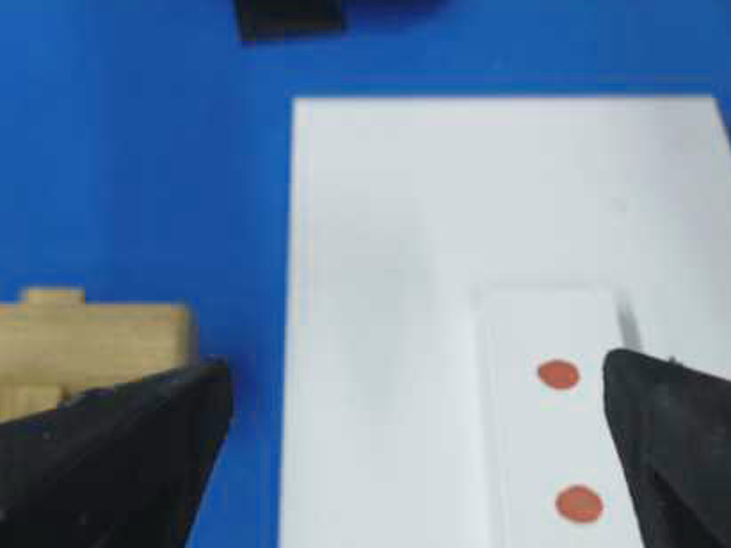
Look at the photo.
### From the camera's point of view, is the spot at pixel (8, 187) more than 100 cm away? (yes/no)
No.

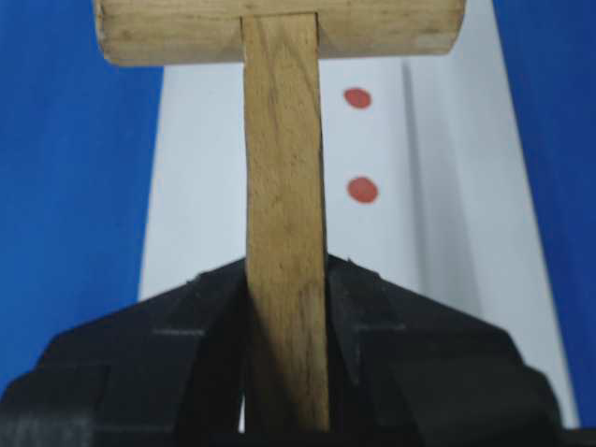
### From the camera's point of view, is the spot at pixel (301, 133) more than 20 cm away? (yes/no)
No.

